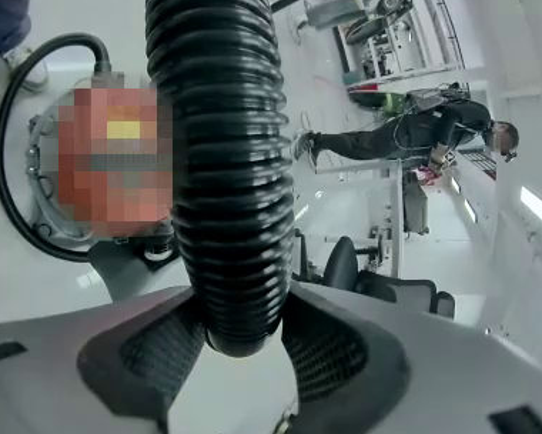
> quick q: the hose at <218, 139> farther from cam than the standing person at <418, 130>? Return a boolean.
false
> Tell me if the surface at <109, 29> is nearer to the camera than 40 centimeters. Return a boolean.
false
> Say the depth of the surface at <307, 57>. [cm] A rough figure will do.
Estimated at 198 centimeters.
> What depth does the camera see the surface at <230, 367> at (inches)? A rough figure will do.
45 inches, roughly.
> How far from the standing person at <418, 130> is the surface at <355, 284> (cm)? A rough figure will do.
Straight line: 108 centimeters.
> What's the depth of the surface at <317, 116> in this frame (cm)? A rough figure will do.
212 centimeters or so.
